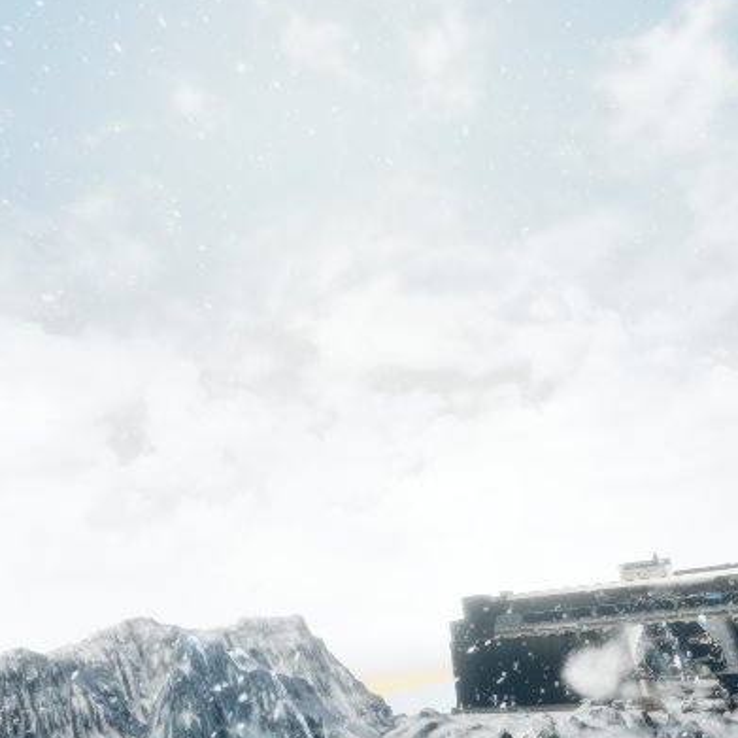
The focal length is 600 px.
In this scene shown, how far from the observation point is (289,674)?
28871mm

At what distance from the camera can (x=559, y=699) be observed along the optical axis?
28822 millimetres

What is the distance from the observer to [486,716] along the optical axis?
29.1 meters

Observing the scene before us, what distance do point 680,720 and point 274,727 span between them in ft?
49.6

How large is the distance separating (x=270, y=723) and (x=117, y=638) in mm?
7881

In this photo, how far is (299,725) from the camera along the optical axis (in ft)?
79.3

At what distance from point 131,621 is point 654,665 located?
26.8 metres

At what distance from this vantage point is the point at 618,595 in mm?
30653

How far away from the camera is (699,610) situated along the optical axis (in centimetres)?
2709

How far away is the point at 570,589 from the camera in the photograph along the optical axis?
32.6m

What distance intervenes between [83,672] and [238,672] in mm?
5799

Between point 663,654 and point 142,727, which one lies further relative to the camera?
point 663,654

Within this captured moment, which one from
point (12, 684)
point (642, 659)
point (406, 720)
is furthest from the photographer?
point (406, 720)

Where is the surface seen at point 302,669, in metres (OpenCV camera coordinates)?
(-2.93, 13.20, 29.17)

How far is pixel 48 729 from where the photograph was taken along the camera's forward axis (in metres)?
21.5

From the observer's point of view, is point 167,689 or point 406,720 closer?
point 167,689

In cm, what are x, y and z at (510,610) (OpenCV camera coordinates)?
(738, 1227, 3316)

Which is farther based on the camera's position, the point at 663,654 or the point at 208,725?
the point at 663,654

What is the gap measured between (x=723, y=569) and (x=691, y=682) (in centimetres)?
620

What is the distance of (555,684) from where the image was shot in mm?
29054

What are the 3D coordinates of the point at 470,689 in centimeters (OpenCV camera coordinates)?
(491, 1507, 3111)

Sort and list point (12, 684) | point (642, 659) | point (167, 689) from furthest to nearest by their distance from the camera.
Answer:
point (642, 659), point (167, 689), point (12, 684)

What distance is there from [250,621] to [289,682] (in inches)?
146
